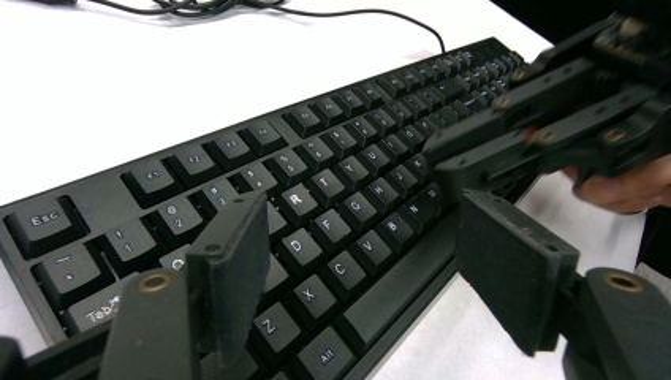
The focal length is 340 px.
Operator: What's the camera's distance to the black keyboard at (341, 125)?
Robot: 202 millimeters
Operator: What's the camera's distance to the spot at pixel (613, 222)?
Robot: 268 millimeters
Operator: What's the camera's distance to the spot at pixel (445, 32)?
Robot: 376 millimeters
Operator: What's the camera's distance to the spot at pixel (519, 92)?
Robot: 174 millimeters
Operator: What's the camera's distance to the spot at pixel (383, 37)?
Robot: 330 millimeters
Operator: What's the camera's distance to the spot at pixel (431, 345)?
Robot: 161 millimeters
